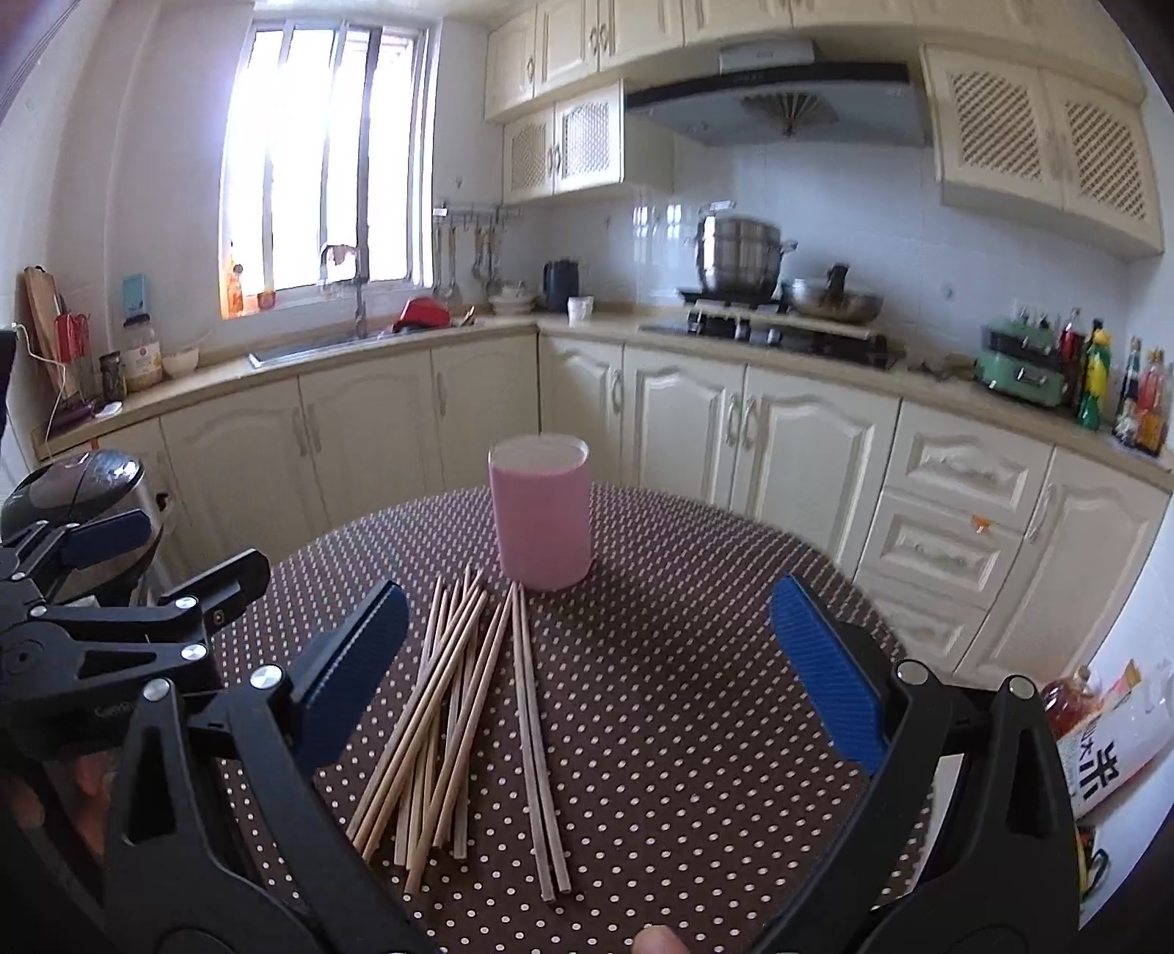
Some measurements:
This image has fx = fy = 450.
Q1. how long is the pink cup @ (540,478) actually, not in the image
In cm, please. Leave out the unit.
A1. 14.0

Q2. Depth reading at the pink cup @ (540,478)? In cm, please. Leave out the unit.
A2. 34.4

Q3. What's the actual width across the pink cup @ (540,478)? In cm, please. Leave out the unit.
A3. 8.1

Q4. Work out how far the thin wooden chopstick @ (527,654) is from the camera's viewpoint. In cm, please. Leave out the unit.
A4. 30.6

